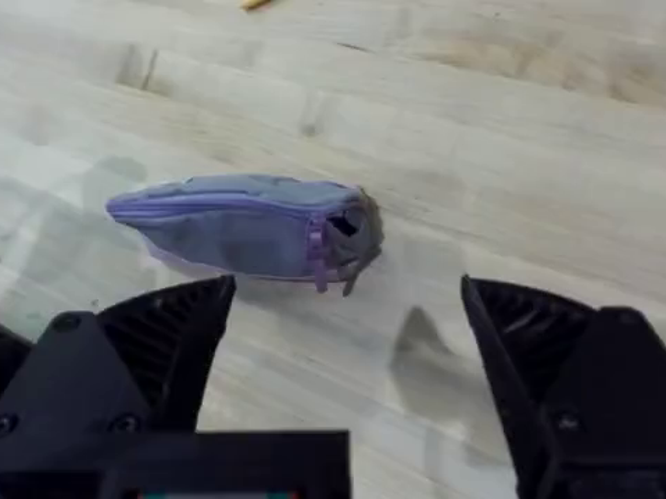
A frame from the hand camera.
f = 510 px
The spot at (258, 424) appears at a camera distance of 44 centimeters.
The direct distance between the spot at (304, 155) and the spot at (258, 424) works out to 24 centimeters.
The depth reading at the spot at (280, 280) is 45 centimeters.
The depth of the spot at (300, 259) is 40 centimeters.
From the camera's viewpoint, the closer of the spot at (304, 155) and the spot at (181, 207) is the spot at (181, 207).
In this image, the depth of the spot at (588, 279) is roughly 37 centimeters.
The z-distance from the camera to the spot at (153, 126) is 52 centimeters.
